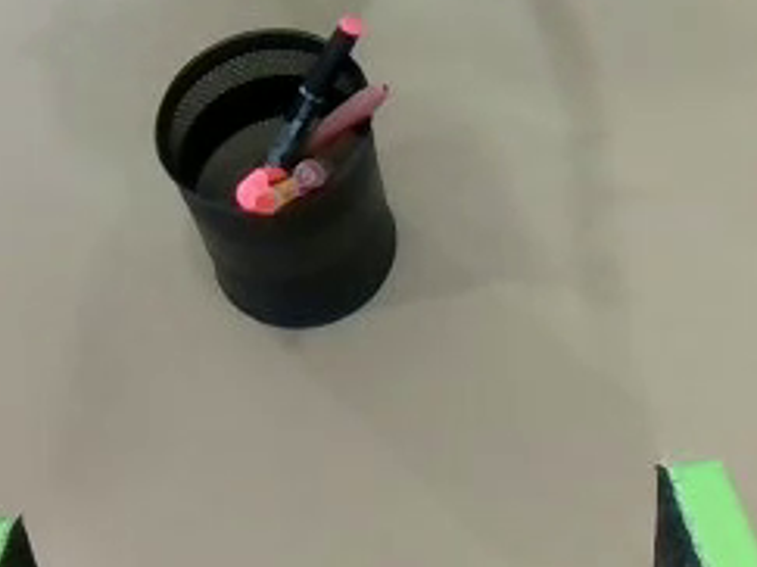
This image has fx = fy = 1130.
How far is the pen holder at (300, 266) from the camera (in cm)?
47.2
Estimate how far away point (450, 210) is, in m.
0.501
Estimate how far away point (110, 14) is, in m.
0.591
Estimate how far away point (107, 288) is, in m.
0.505
